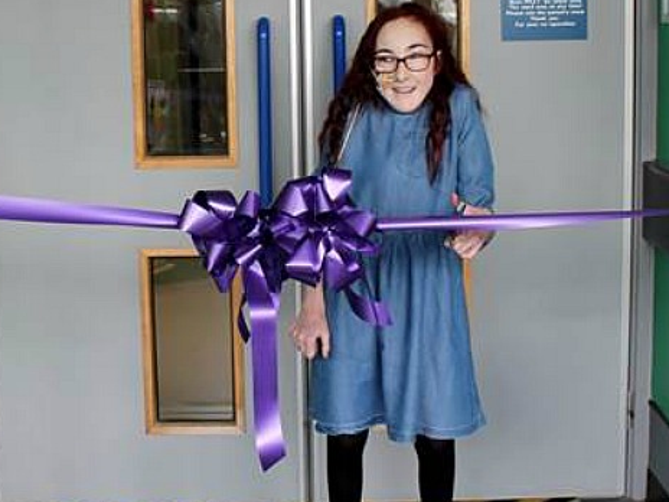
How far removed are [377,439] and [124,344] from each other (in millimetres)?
730

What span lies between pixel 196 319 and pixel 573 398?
1.04 m

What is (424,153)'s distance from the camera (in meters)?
3.35

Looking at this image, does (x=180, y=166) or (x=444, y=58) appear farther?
(x=180, y=166)

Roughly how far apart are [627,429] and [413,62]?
141 cm

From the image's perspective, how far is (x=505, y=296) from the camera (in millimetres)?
4119

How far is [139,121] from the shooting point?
402 centimetres

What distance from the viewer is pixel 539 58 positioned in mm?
4034

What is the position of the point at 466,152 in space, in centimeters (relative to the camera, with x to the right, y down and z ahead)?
(29, -21, 334)

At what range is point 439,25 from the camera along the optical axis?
3.35 meters

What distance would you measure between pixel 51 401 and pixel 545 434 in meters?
1.35

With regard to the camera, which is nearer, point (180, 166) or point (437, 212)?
point (437, 212)

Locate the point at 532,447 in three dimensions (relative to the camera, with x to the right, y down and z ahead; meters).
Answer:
(0.54, 0.54, 4.20)

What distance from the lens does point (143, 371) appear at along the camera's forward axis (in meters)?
4.11

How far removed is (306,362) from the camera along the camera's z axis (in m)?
4.13

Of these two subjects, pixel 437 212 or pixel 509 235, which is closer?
pixel 437 212

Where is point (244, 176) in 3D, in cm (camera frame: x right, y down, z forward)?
(-24, -20, 404)

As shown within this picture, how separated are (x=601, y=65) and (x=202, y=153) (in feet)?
3.51

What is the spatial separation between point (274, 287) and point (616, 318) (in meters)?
1.34

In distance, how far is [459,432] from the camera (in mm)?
3404

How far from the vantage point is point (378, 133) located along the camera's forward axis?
3369 millimetres
